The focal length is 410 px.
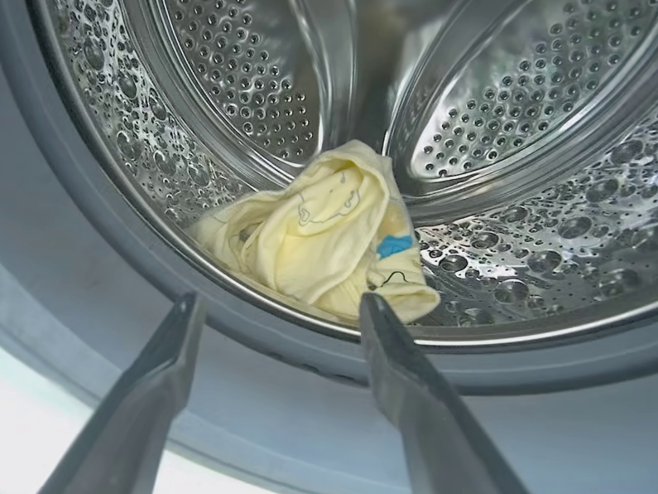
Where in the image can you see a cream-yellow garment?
(323, 241)

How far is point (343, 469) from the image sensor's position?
0.558 ft

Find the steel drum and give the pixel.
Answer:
[579,164]

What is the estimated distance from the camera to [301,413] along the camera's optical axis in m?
0.18

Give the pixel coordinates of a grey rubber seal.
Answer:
(99, 288)

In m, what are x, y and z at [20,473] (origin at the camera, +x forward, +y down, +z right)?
(0.165, 0.103, -0.139)

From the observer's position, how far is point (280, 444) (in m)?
0.17

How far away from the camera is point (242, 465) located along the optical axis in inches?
6.36

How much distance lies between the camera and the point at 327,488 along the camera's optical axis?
6.63 inches

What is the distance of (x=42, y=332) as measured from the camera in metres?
0.12

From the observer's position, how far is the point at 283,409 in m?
0.18

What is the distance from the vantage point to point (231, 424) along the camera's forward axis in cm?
16.2
